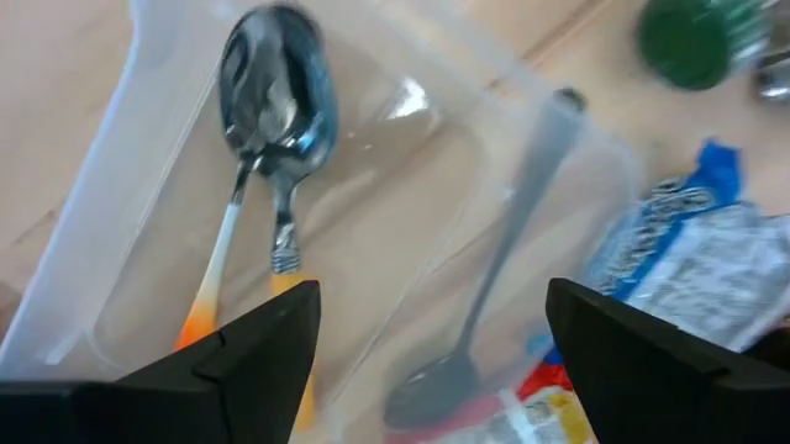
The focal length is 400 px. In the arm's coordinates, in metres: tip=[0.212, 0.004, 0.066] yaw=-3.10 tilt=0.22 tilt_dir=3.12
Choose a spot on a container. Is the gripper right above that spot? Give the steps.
Container: pixel (404, 199)
Spot straight below the gripper: (384, 207)
Error right in the picture ≈ 0.010 m
Error up in the picture ≈ 0.004 m
Picture right, in the arm's axes = (cos(yaw), sin(yaw)) = (cos(-3.10), sin(-3.10)) = (-0.999, -0.042)
Picture up, in the arm's axes = (-sin(yaw), cos(yaw)) = (0.042, -0.999)
Move = error right × picture right + error up × picture up = 0.010 × (-0.999, -0.042) + 0.004 × (0.042, -0.999) = (-0.010, -0.004) m
Target = tip + move = (0.212, 0.004) + (-0.010, -0.004) = (0.202, 0.000) m
Distance to move = √((-0.010)² + (-0.004)²) = 0.011 m
Lined up (within 0.02 m)? 0.011 < 0.02, so yes
